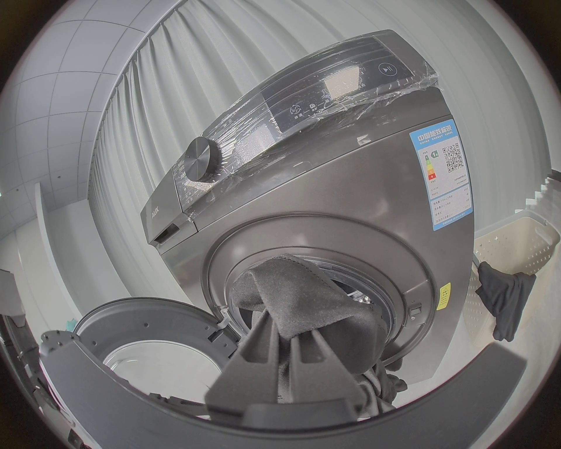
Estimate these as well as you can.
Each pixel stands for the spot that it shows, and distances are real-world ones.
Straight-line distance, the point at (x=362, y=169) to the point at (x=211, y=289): 13.7 in.
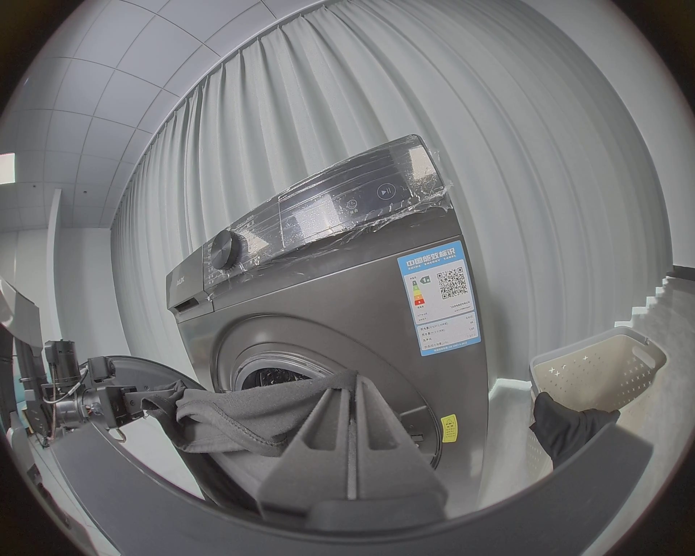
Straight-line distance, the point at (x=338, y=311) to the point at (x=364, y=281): 1.8 in.
